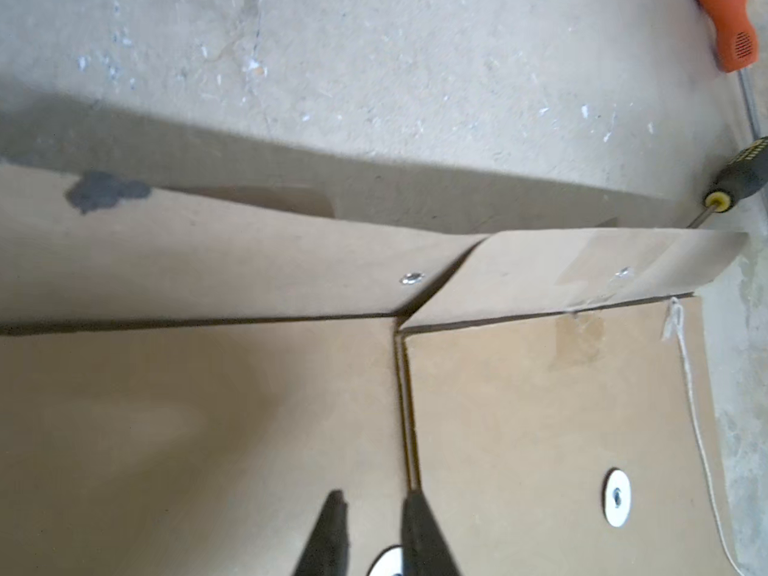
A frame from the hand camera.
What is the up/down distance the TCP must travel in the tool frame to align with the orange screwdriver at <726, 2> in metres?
up: 0.128
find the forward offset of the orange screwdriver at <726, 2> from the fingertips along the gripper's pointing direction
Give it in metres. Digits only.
0.315
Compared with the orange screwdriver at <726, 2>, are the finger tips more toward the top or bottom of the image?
bottom
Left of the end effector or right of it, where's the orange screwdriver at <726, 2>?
right
